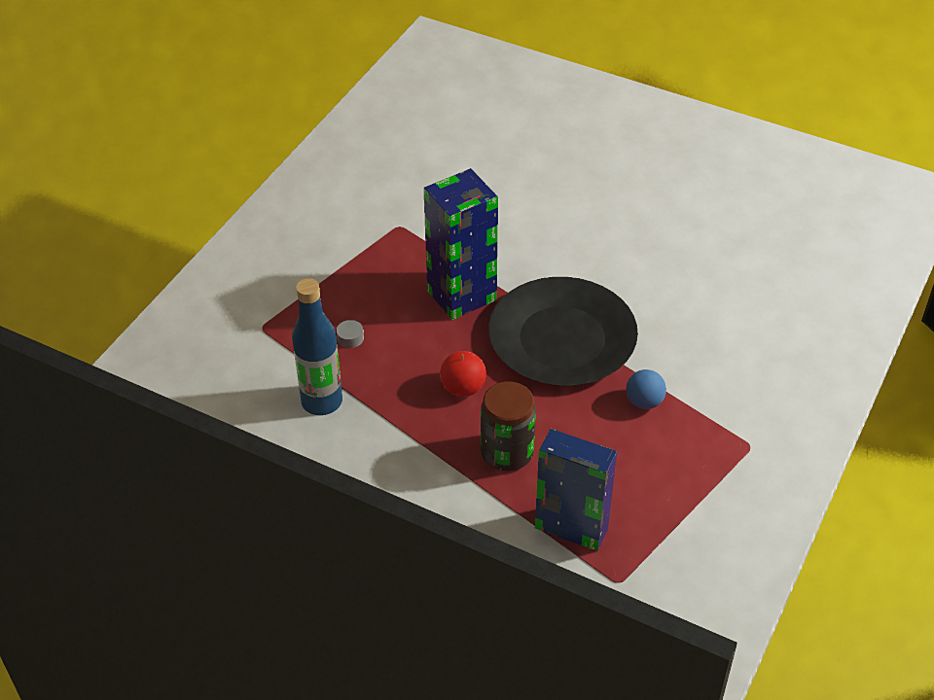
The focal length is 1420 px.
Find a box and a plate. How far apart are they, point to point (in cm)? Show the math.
Box: at (461, 243), depth ≈ 204.8 cm
Plate: at (562, 331), depth ≈ 213.2 cm
Difference across the image ≈ 19.6 cm
Depth difference = 213.2 − 204.8 = 8.4 cm
Total distance = √(difference across the image² + depth difference²) = √(19.6² + 8.4²) = 21.3 cm
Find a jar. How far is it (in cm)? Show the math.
Position in the image: (508, 426)
Edges: (508, 381), (508, 470)
Apparent size = 470 − 381 = 89 px
Real size ≈ 12.5 cm
Depth = focal length × real size / apparent size = 1420 × 12.5 / 89 = 199.4 cm
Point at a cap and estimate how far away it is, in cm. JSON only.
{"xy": [349, 333], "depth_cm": 211.0}
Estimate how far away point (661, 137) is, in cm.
244.6
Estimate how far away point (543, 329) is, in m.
2.13
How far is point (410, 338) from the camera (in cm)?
212.9
